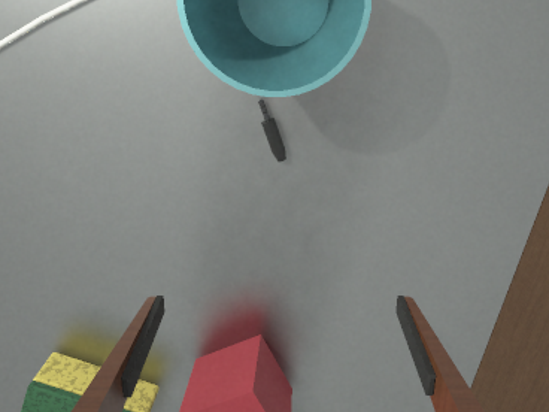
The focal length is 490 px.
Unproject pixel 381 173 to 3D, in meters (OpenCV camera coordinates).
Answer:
(0.071, -0.021, 0.319)

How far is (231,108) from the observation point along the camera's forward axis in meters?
0.31

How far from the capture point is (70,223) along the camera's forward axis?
13.73 inches

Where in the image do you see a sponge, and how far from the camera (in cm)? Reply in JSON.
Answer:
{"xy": [63, 396], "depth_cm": 36.4}

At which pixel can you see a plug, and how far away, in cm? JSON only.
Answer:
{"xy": [272, 133], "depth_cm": 30.3}

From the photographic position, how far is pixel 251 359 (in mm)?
356

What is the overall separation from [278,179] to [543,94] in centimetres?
17.7

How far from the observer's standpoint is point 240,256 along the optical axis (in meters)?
0.35

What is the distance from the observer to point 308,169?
32.1cm

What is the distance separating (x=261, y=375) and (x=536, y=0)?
0.30 m

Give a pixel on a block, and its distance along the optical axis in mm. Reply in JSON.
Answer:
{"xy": [237, 406], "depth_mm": 331}

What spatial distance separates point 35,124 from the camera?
32.1 cm

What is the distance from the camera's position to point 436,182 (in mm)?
319

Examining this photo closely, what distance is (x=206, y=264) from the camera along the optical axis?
355mm

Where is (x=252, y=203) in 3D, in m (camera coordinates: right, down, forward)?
(-0.014, -0.002, 0.334)
